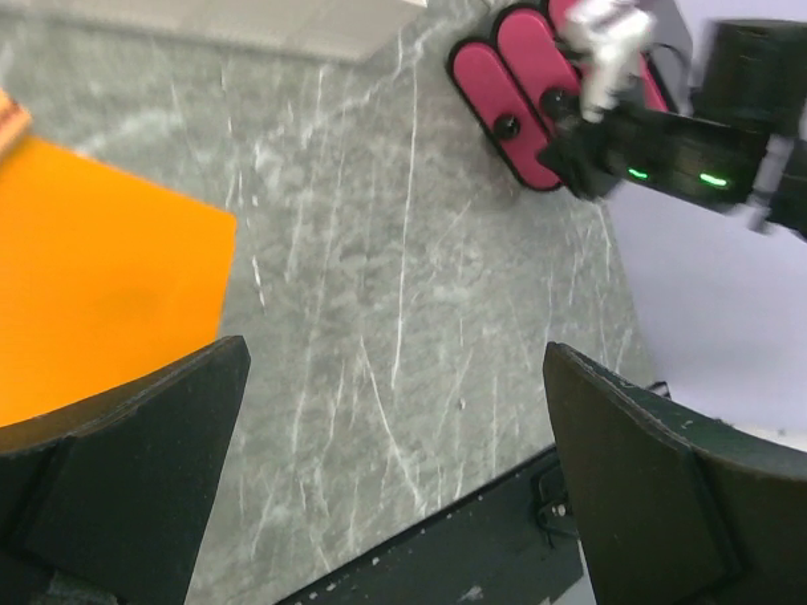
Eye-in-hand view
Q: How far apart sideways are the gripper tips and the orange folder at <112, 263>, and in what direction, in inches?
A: Centering the tool tip on the orange folder at <112, 263> calls for a sideways translation of 6.5 in left.
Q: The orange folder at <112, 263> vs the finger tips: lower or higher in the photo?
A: The orange folder at <112, 263> is higher in the photo.
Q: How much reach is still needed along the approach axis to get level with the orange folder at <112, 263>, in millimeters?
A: Along the tool axis, the orange folder at <112, 263> sits beyond the tool tip by 110 mm.
